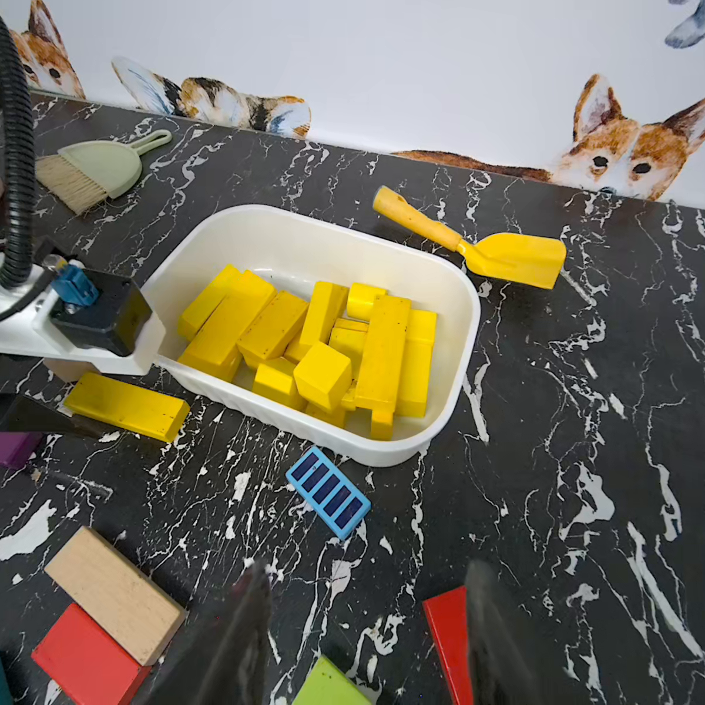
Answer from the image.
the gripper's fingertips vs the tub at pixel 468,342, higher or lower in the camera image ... lower
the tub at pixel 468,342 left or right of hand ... right
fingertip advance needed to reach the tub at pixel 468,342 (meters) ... 0.190
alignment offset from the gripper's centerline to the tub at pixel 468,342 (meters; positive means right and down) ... 0.068, 0.027
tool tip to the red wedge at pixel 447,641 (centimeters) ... 17.6
